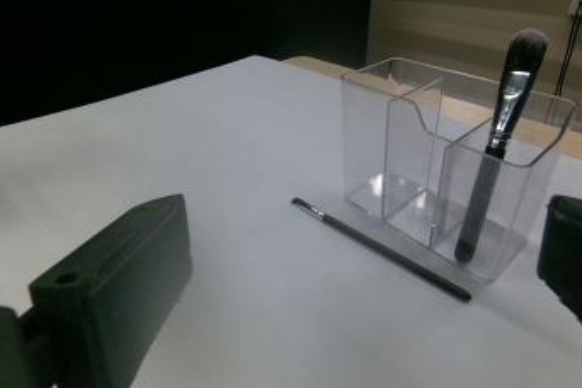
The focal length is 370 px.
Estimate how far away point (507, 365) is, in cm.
18.4
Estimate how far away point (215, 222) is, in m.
0.281
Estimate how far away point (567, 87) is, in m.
1.260
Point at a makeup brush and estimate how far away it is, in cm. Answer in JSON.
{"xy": [528, 43], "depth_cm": 20.6}
